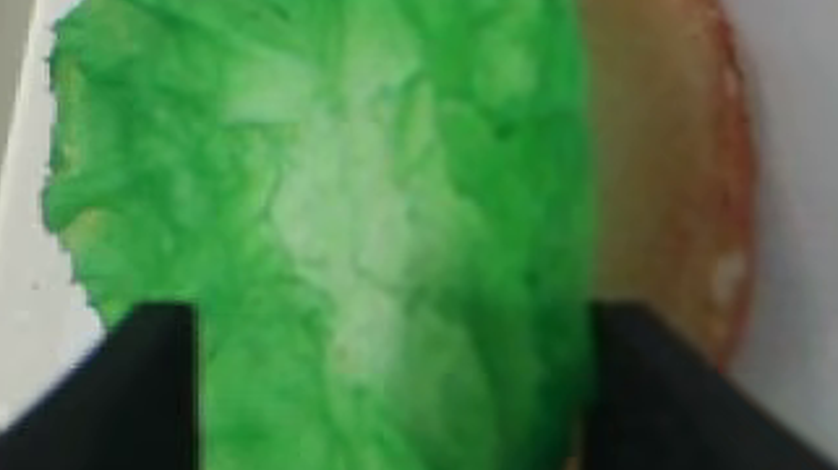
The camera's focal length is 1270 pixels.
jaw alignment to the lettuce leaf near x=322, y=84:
left: 0 inches, up: 1 inch
